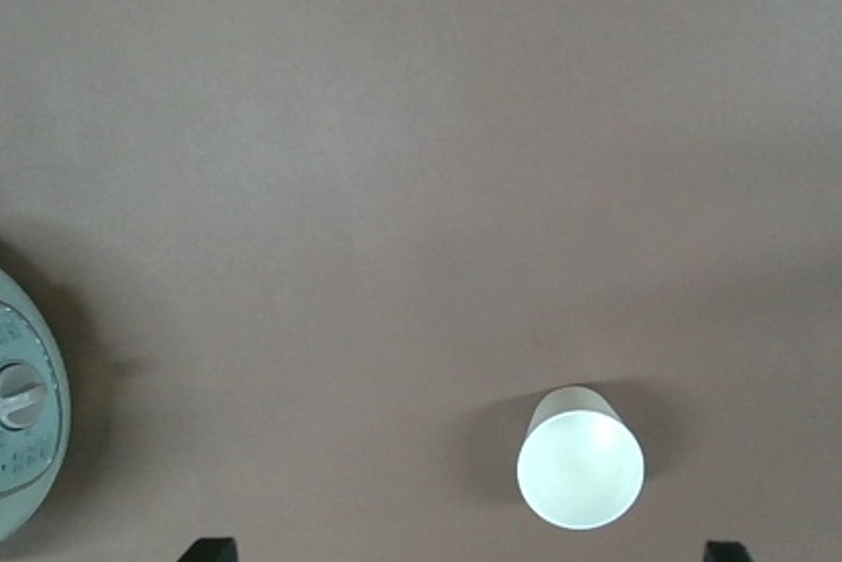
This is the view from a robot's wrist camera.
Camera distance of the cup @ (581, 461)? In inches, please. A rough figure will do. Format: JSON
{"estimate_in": 19}
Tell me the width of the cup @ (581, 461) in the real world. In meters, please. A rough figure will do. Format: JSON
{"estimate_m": 0.08}
